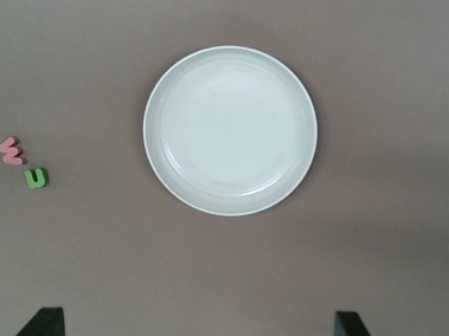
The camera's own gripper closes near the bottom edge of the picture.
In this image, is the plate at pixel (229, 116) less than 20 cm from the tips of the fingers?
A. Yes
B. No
B. No
